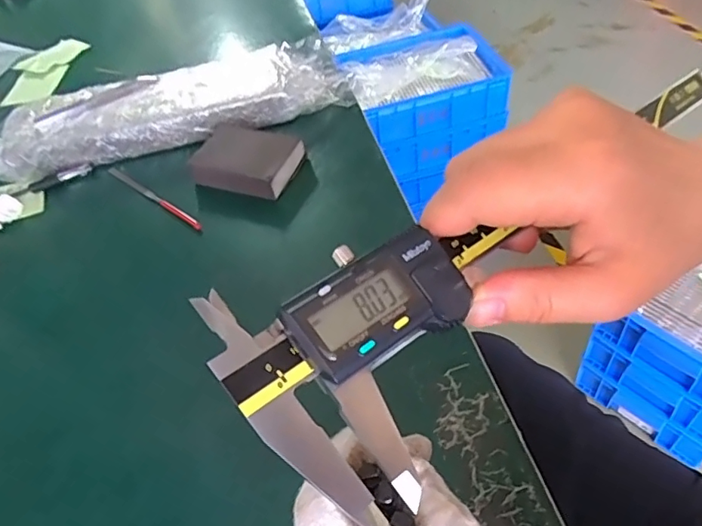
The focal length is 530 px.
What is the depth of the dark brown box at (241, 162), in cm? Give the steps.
Opposite edges: (193, 153), (295, 173)
Physical span ≈ 10.4 cm
Apparent span = sqrt((295 - 193)^2 + (173 - 153)^2) = 104 px
Distance from the camera = focal length * physical span / apparent span = 530 * 10.4 / 104 = 53.0 cm
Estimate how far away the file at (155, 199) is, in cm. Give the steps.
Opposite edges: (109, 168), (202, 229)
Physical span ≈ 11.1 cm
Apparent span = sqrt((202 - 109)^2 + (229 - 168)^2) = 111 px
Distance from the camera = focal length * physical span / apparent span = 530 * 11.1 / 111 = 53.0 cm
